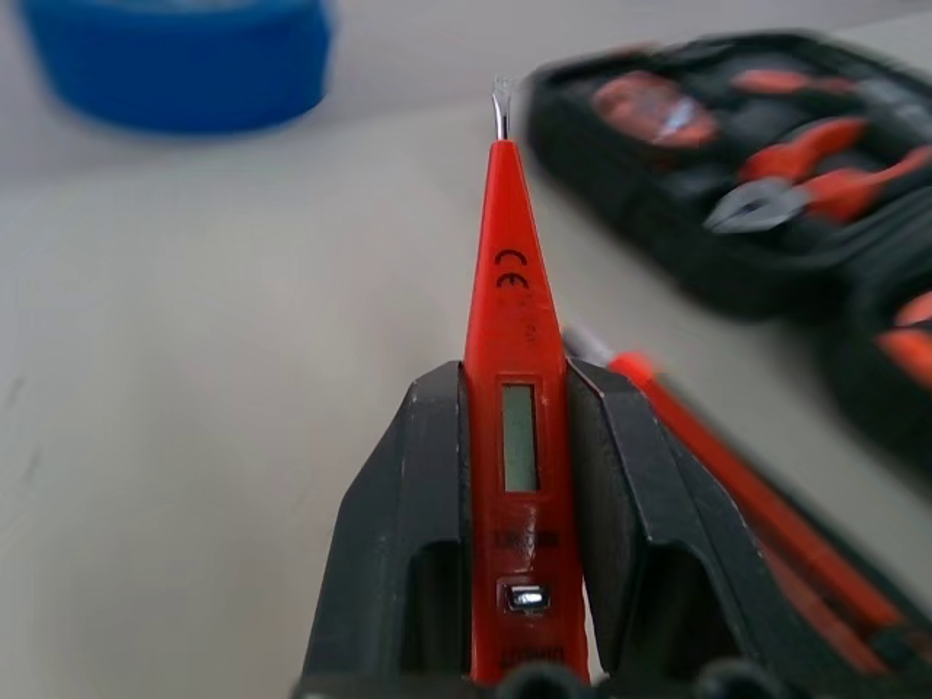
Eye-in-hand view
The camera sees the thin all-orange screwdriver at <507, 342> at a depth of 90 mm.
